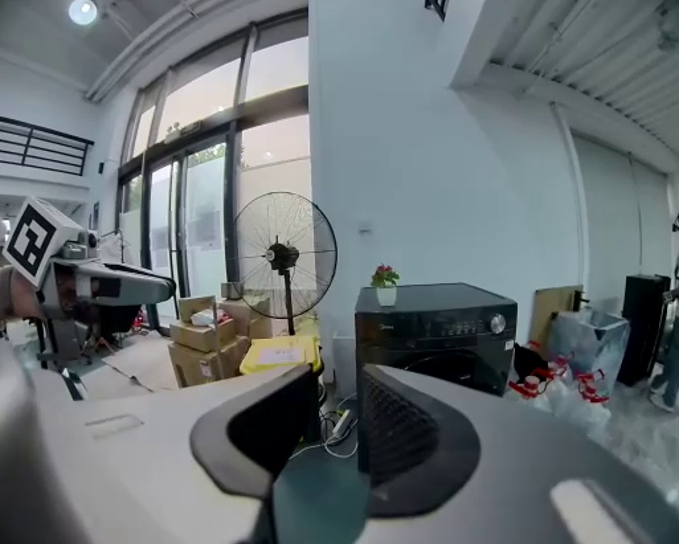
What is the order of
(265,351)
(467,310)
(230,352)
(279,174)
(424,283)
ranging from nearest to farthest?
1. (467,310)
2. (265,351)
3. (230,352)
4. (424,283)
5. (279,174)

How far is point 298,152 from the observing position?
1.715m

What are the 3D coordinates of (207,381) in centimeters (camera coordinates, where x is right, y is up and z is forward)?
(-82.6, -69.2, 102.7)

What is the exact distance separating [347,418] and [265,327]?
36.10 inches

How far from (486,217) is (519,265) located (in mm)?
442

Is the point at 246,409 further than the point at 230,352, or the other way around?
the point at 230,352

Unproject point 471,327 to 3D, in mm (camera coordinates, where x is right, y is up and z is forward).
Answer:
(439, -185, 584)

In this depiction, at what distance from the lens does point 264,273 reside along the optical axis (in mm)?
1599

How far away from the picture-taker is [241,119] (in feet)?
5.455

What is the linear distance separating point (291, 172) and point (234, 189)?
0.639m

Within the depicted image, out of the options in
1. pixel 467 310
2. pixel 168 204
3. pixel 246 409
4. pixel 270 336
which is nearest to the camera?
pixel 246 409

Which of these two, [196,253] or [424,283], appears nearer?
[424,283]

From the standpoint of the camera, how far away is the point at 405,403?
7.1cm

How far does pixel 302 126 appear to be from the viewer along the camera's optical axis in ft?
5.526

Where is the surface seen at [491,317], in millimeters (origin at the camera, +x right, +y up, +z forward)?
(512, -153, 573)

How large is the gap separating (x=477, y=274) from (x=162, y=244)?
3.408m

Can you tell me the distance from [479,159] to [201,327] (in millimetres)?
2230

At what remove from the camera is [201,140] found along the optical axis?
1.773 metres

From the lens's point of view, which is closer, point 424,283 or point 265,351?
point 265,351

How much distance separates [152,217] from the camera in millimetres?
2084

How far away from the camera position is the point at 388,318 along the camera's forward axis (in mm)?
635

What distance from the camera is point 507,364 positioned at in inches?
22.75

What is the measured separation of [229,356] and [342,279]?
91.8 cm
